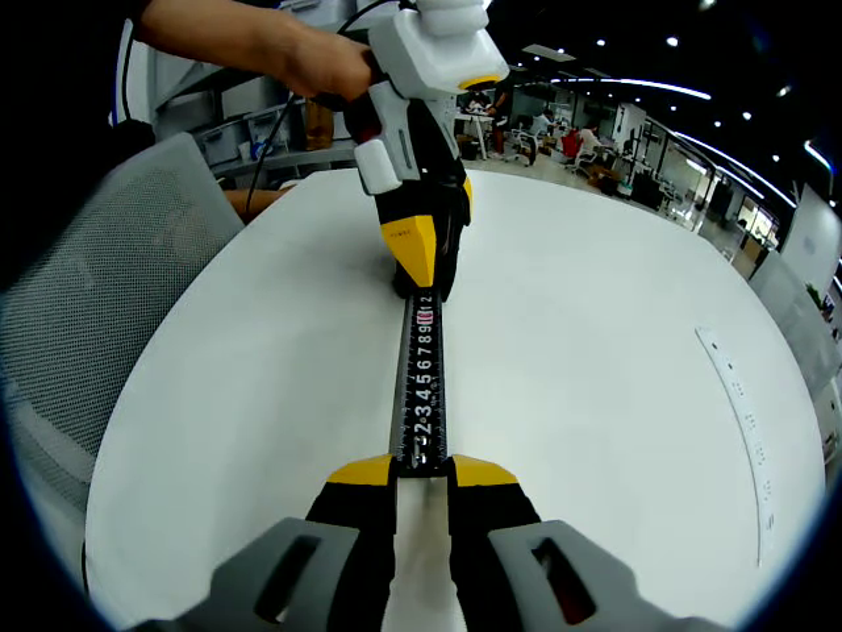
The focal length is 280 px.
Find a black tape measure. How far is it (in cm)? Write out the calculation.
Pixel: (419, 398)
Edge pixels: (397, 383), (444, 383)
Size in pixels = 444 - 397 = 47 px
Actual size ≈ 2.4 cm
Depth = focal length * actual size / size in pixels = 280 * 2.4 / 47 = 14.3 cm
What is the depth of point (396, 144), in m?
0.132
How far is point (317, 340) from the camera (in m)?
0.182
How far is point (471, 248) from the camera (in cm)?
27.5
